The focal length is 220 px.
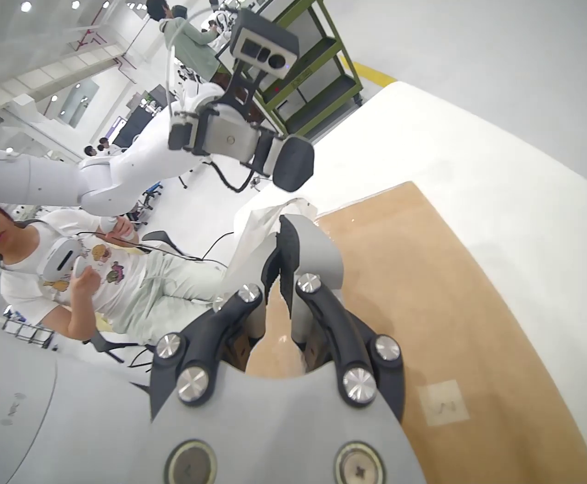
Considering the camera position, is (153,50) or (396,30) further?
(153,50)

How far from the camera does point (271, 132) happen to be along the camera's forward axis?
9.02 inches

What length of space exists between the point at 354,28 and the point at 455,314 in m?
3.553

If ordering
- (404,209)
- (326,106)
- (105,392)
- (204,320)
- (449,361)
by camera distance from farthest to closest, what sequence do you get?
(326,106), (105,392), (404,209), (449,361), (204,320)

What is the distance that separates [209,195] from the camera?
247.9 cm

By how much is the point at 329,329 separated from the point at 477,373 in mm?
103

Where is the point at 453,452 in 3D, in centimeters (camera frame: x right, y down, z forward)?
(8.0, 10.5, 10.2)

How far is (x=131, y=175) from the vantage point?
1.307 ft

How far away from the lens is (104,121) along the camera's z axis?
4.627 metres

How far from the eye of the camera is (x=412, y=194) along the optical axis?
0.600ft

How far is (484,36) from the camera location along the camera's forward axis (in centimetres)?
117.6

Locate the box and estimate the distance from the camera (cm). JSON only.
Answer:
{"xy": [414, 285], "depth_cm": 15.1}

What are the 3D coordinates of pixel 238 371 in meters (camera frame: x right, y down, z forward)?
(-0.016, 0.037, 0.063)

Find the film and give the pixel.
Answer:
(256, 234)

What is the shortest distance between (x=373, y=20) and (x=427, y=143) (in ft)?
9.888

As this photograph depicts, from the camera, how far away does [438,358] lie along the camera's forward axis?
0.413 feet

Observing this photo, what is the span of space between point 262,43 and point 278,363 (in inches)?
11.69

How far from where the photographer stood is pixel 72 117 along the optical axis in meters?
4.372
